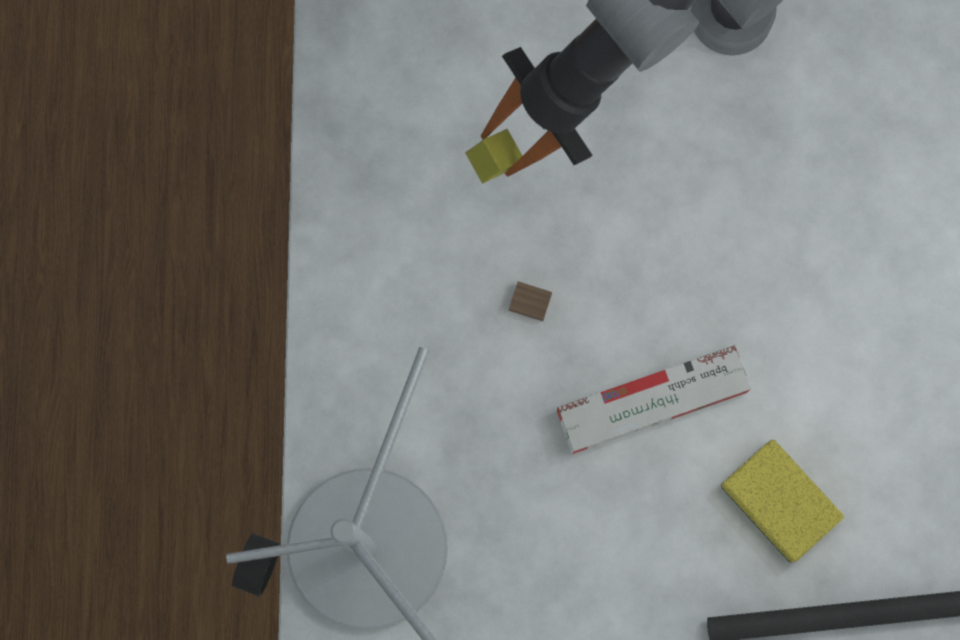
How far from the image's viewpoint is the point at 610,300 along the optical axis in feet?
6.707

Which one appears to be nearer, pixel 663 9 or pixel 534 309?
pixel 663 9

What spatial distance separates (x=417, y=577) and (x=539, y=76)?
530 mm

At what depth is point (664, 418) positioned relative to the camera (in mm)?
1990

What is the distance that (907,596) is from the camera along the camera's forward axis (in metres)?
1.982

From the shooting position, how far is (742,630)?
196.7 cm

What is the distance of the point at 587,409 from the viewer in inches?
78.41

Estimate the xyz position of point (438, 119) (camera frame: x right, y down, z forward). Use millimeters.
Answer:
(-43, -207, 2075)

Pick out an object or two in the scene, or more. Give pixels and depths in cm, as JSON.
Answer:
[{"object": "box", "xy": [653, 399], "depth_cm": 199.3}, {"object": "cap", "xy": [255, 569], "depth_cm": 181.9}]

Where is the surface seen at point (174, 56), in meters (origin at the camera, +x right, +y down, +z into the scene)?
(-0.458, -0.395, 3.013)

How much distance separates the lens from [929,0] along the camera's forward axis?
209.2 cm

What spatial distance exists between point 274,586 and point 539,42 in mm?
1105

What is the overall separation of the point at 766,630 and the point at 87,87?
59.11 inches

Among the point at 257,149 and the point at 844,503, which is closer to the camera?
the point at 844,503

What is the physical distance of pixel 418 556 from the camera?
1.991 metres

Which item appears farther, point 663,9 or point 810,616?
point 810,616

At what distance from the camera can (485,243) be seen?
2.054 m

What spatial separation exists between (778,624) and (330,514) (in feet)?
1.489
